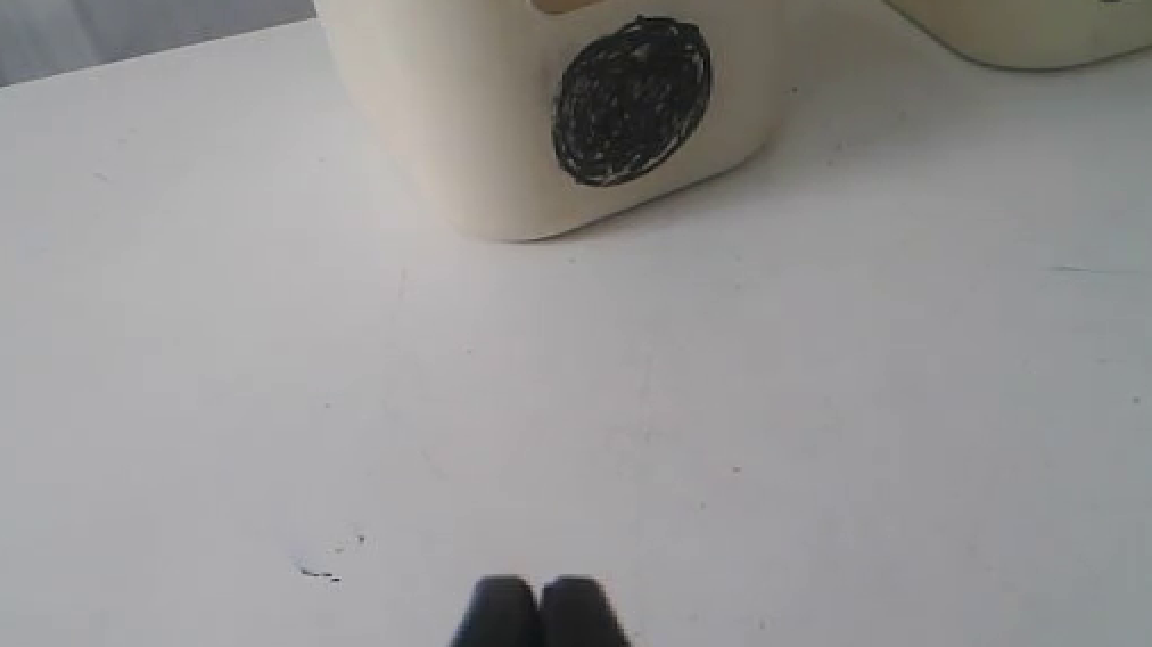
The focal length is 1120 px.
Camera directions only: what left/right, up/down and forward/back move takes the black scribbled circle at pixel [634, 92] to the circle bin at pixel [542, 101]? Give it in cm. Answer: left by 3.5 cm, down by 0.6 cm, back by 1.2 cm
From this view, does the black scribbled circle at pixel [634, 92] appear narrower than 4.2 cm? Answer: no
